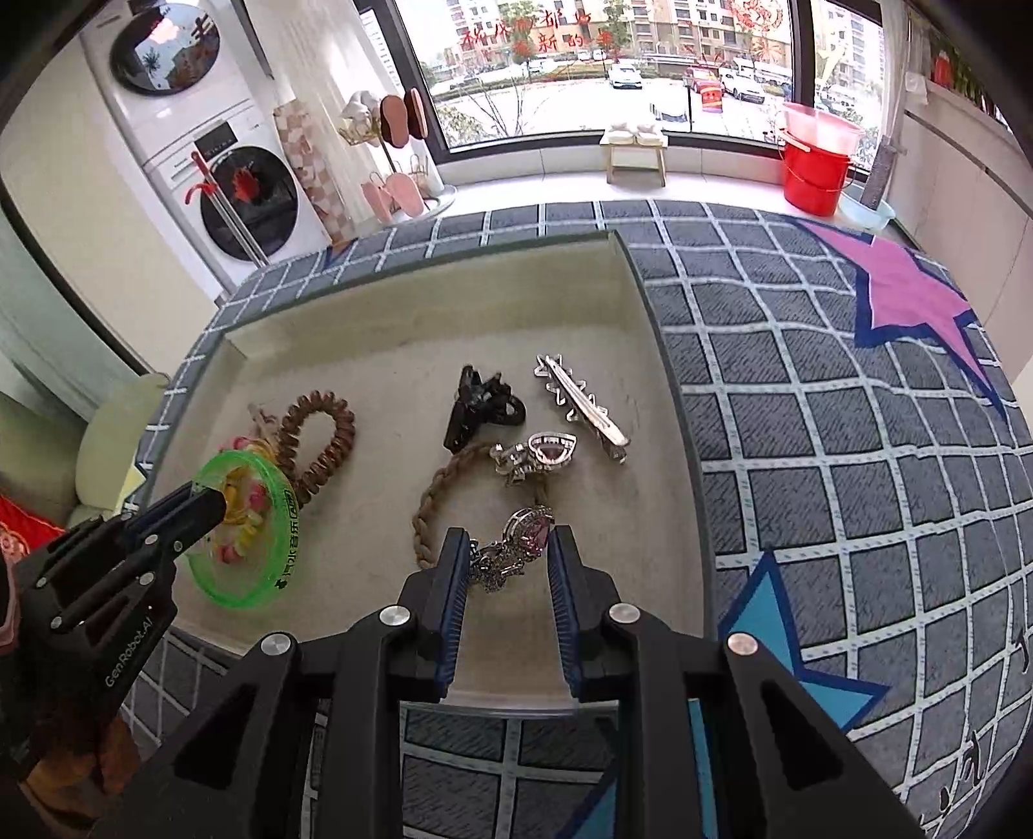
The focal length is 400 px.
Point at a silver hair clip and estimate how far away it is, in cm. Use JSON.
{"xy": [547, 452], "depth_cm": 15.2}
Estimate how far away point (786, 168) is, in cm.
102.1
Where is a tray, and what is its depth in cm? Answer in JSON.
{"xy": [388, 342], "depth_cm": 22.0}
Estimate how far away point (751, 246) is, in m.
0.206
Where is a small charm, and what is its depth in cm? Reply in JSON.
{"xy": [550, 368], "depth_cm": 17.5}
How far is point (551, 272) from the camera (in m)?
0.197
